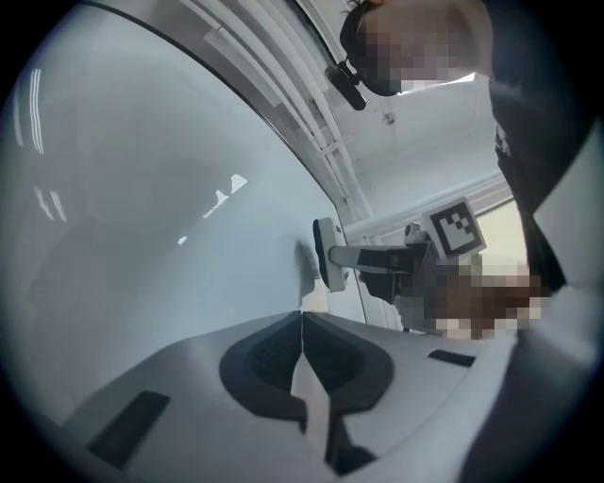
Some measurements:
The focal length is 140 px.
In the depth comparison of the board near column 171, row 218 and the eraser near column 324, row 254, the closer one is the board.
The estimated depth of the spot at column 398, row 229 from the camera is 198.8 centimetres.
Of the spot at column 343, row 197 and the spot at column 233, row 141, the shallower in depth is the spot at column 233, row 141.
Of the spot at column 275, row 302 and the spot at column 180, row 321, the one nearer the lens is the spot at column 180, row 321.
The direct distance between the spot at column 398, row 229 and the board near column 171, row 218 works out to 250.0 centimetres.
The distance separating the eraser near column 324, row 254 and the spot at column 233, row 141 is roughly 20.7 centimetres.
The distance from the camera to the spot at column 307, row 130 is 122.5 centimetres.
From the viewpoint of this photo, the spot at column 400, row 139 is 192.6 centimetres away.
